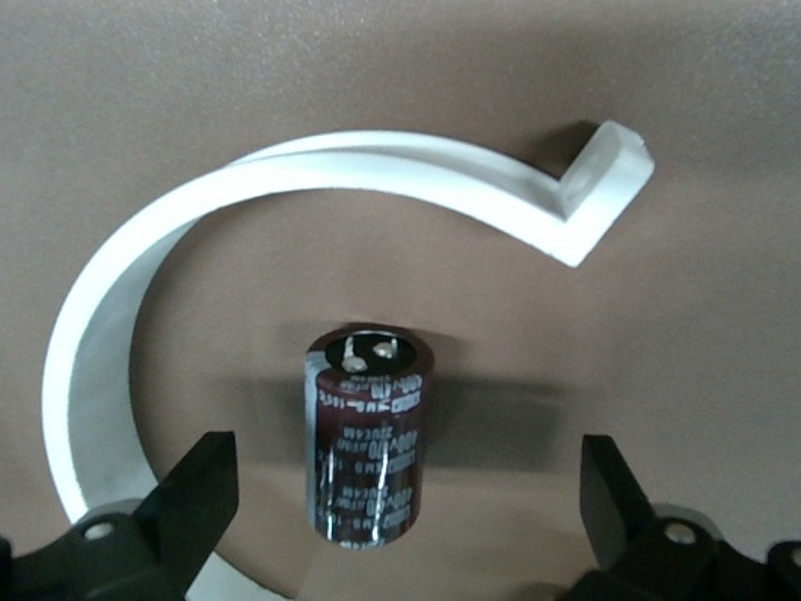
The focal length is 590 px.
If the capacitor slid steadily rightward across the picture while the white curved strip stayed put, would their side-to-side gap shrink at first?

No

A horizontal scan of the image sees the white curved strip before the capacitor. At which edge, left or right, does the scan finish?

Right

